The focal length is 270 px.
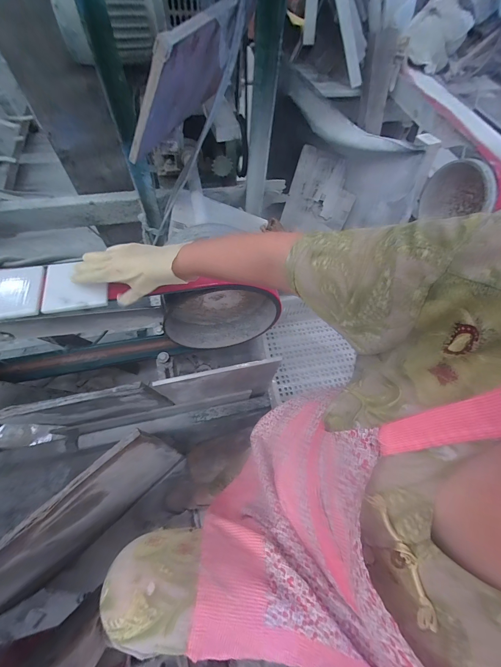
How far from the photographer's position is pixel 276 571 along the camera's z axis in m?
0.309

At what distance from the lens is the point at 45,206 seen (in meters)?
0.965

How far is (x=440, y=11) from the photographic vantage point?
1.047 m

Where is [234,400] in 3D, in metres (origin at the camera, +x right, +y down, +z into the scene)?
(-0.056, 0.232, 0.931)

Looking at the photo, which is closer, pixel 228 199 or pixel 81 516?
pixel 81 516

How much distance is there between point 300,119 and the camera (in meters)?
1.049

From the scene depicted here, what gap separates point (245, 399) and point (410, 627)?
785 millimetres

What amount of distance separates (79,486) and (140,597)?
0.965ft

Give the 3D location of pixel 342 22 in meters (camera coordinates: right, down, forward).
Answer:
(0.290, -0.977, 0.844)

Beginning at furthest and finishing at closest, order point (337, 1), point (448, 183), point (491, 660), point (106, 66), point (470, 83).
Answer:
point (470, 83) > point (448, 183) > point (337, 1) > point (106, 66) > point (491, 660)

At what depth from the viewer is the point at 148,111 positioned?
537mm

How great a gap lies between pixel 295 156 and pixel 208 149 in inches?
17.09

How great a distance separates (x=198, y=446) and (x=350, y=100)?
150.0 cm

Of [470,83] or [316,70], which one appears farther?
[470,83]

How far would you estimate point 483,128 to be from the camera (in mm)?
870

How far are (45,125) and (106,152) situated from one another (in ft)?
0.647

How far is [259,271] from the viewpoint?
0.342 metres

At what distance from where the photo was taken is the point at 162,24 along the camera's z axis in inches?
26.19

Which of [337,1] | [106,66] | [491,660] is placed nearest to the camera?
[491,660]

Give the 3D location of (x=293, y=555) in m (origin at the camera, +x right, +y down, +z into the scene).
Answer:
(0.053, 0.273, 0.330)

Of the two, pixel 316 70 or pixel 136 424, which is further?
pixel 316 70

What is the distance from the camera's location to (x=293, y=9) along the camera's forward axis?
1.518m

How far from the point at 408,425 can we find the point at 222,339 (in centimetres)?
60.5
